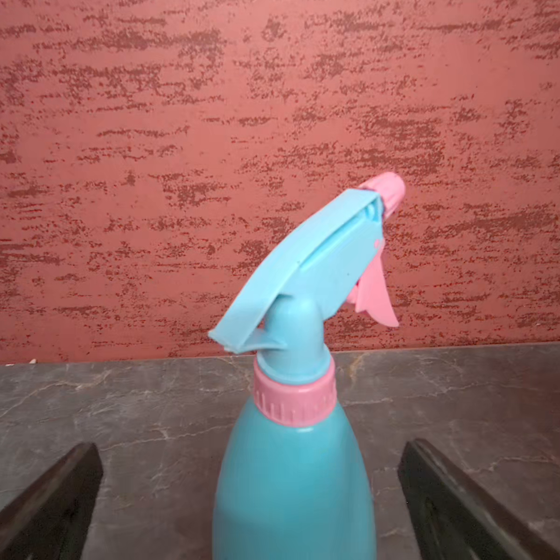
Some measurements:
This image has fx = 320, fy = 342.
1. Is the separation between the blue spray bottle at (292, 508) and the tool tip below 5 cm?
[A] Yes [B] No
A
